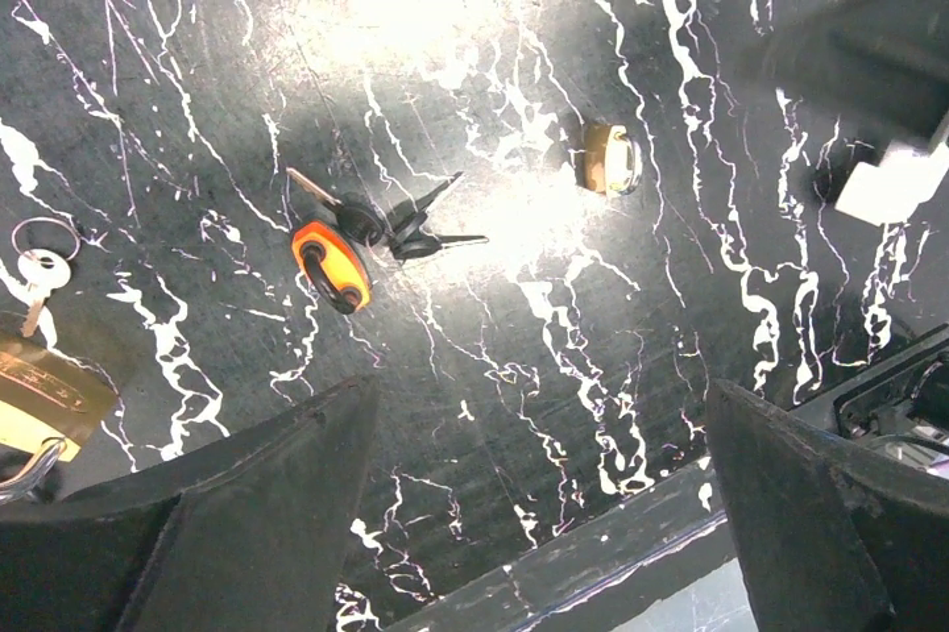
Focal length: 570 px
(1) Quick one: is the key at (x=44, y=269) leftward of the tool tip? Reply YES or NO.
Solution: YES
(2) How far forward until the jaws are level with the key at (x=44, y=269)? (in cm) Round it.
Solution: Approximately 10 centimetres.
